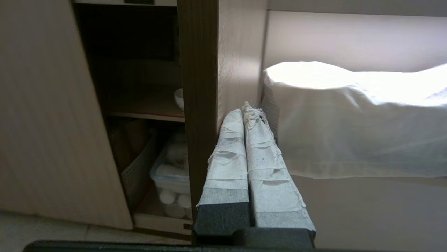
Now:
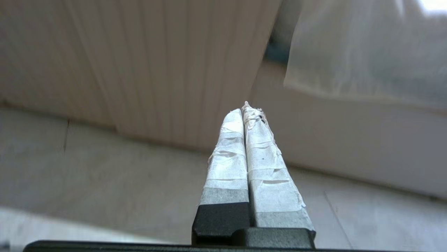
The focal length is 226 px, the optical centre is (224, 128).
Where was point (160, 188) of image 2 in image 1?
out of view
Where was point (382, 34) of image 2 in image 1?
[348, 123]
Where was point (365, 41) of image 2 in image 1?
[336, 129]
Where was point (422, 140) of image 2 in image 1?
[431, 210]
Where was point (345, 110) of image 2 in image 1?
[342, 188]
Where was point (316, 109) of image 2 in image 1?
[315, 191]
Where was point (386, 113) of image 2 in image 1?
[381, 186]
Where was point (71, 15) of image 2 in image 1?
[104, 139]
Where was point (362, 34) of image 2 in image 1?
[332, 124]
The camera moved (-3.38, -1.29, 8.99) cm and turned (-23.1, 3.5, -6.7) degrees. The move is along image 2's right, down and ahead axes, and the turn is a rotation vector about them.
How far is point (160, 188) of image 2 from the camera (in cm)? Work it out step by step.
Match in image 1: out of view, so can't triangulate
Depth ≈ 79.3 cm
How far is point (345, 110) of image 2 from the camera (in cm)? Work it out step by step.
Match in image 1: (342, 188)
Lens distortion: small
Corrected for the turn = (342, 188) rotated by (23.1, -3.5, 6.7) degrees = (319, 107)
Disparity in x = 319 - 345 = -26 px
Pixels from centre = 319 - 224 = 95 px
Depth = (focal length · move right - pixels from centre · move ahead) / disparity = (226 · (-3.38) - 95 · 8.99) / (-26) = (-763.88 - 854.05) / (-26) = -1617.93 / (-26) = 62.2 cm
